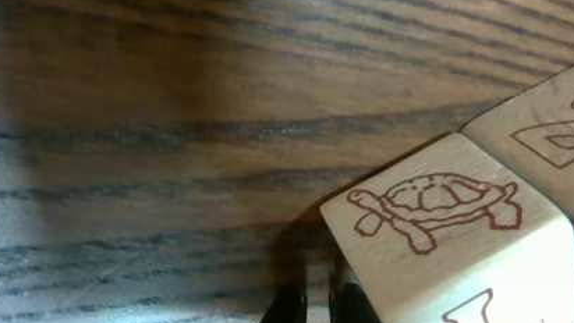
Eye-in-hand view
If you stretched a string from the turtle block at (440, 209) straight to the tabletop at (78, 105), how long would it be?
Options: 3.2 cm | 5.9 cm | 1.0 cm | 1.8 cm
5.9 cm
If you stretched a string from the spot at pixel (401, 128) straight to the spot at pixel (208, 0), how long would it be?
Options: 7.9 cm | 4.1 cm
4.1 cm
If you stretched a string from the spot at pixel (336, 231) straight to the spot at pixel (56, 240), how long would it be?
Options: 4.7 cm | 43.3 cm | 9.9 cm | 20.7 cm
4.7 cm
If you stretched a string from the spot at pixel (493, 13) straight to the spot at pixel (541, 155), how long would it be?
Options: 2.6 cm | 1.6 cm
2.6 cm
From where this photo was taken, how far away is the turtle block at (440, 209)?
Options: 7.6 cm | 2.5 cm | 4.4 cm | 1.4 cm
7.6 cm
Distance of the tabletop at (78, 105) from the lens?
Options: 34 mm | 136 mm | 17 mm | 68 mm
68 mm
